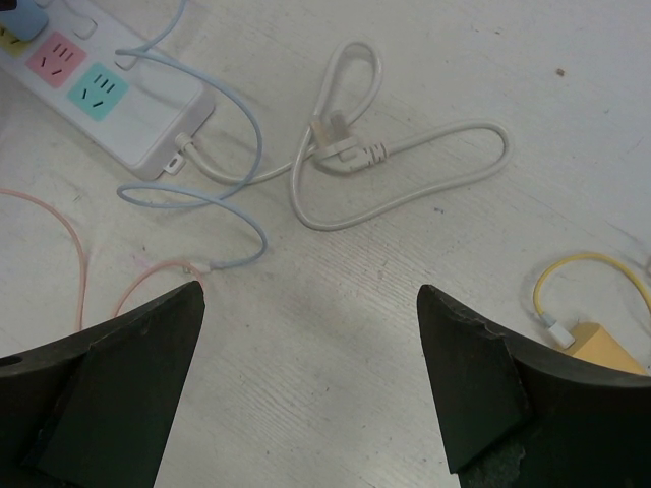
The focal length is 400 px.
Input: Compute the offset of the power strip from the fingertips (where they meet when closed) in the camera frame, x right, y down, z forward, in millimetres.
Output: (-129, -117, 127)
